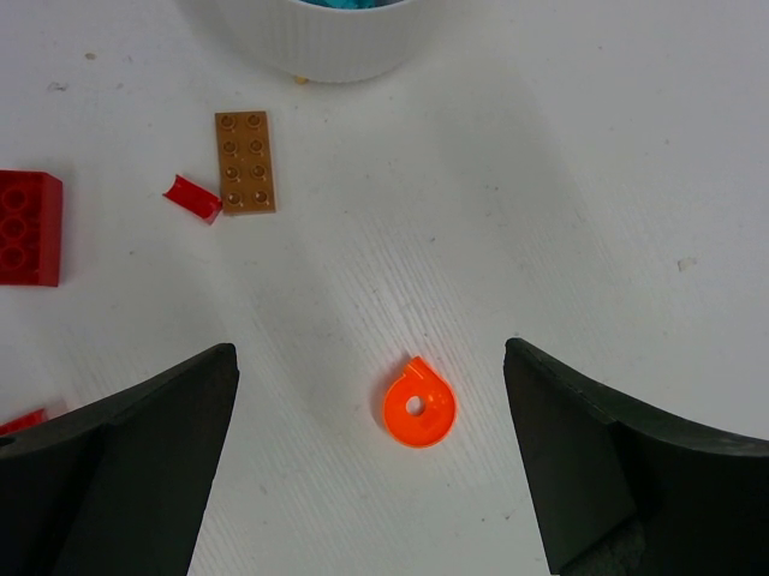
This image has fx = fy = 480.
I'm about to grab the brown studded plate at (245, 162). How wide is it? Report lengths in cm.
3.1 cm, roughly.

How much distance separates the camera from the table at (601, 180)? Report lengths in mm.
That's 344 mm.

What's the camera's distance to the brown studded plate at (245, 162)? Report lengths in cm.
Estimated at 29.3 cm.

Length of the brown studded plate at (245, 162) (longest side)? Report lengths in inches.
Looks like 2.5 in.

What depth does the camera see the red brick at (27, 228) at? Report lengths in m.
It's 0.259 m away.

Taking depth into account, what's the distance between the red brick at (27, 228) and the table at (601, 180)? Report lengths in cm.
Around 36.8 cm.

